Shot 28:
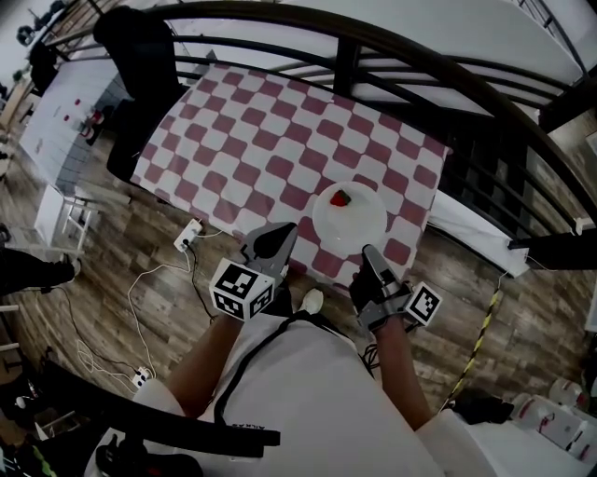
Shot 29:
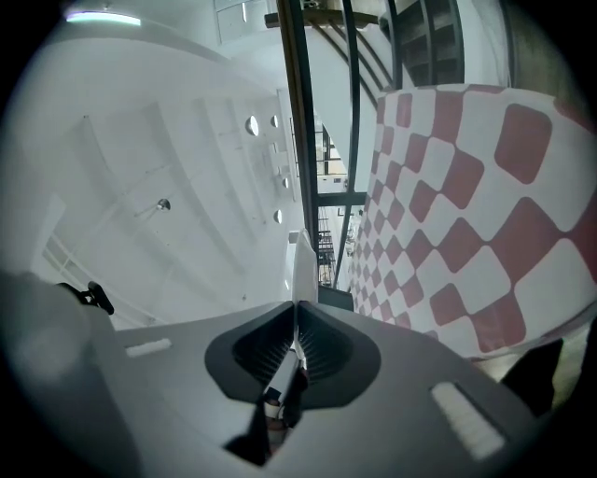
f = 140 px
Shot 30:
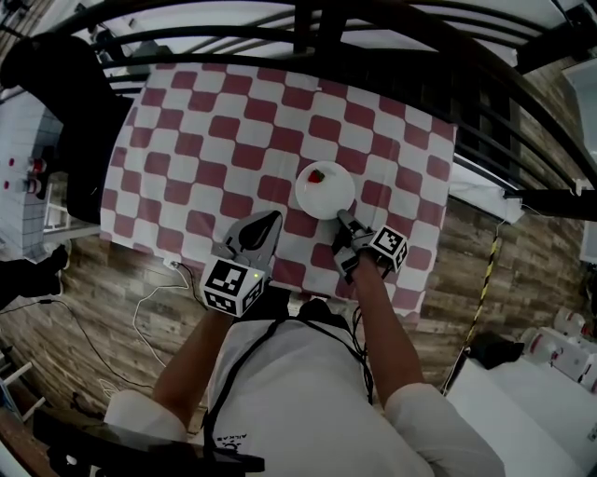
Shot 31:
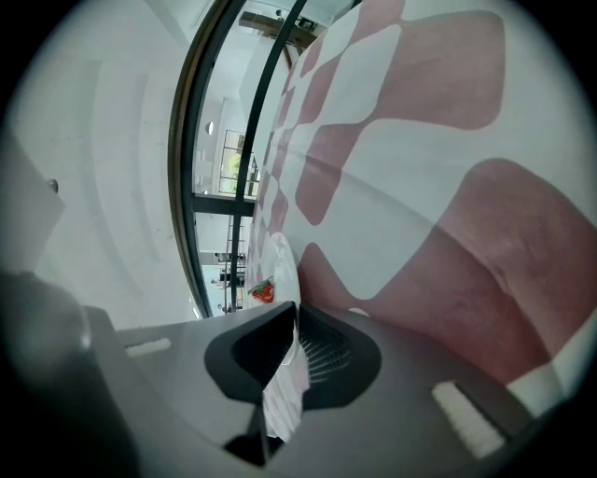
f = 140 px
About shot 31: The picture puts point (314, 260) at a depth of 4.6 inches.
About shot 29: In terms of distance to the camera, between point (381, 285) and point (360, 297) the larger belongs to point (360, 297).
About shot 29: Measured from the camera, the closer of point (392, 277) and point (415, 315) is point (415, 315).
